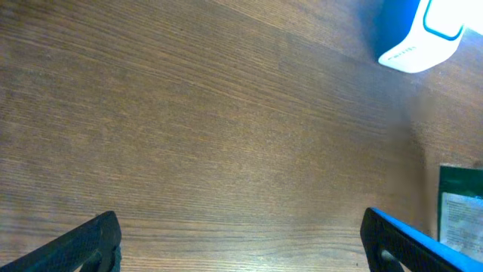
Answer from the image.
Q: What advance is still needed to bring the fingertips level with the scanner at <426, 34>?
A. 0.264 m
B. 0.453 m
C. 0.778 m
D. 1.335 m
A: A
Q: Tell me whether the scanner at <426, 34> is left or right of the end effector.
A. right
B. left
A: A
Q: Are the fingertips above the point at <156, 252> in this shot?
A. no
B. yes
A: B
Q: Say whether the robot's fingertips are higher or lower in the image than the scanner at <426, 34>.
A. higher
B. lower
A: B
